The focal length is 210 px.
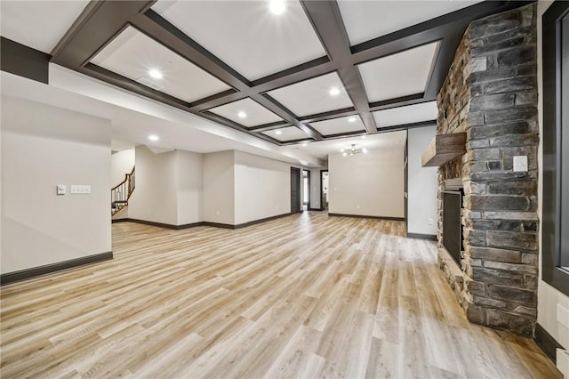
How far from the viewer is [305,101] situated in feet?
11.8

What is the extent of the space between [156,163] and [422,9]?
23.5ft

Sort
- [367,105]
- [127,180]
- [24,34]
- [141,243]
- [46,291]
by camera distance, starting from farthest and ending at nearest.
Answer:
[127,180] → [141,243] → [367,105] → [46,291] → [24,34]

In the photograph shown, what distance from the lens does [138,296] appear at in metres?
2.33

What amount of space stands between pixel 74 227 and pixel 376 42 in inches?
189

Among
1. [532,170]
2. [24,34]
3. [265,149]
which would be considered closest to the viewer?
[532,170]

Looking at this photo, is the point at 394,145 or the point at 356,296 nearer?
the point at 356,296

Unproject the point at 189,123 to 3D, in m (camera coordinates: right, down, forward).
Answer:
(-1.79, -1.25, 3.92)

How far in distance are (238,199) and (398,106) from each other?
4708 millimetres

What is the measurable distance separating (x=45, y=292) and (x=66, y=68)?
266 centimetres

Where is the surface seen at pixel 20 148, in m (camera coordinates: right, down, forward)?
(-3.49, -0.55, 2.74)

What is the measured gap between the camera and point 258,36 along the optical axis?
80.7 inches

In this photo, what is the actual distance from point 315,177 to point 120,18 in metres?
9.78

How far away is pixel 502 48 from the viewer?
173 cm

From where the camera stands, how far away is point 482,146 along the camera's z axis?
1784mm

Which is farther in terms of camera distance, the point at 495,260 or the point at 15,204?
the point at 15,204

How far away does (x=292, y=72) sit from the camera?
2.59 m

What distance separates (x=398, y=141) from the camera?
20.9ft

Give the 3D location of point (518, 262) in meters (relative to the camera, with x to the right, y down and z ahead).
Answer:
(1.90, 0.60, 1.69)

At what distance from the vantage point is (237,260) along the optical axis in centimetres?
351

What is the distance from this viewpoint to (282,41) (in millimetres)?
2127

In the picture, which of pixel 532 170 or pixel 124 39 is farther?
pixel 124 39

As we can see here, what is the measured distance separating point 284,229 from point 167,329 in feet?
14.9
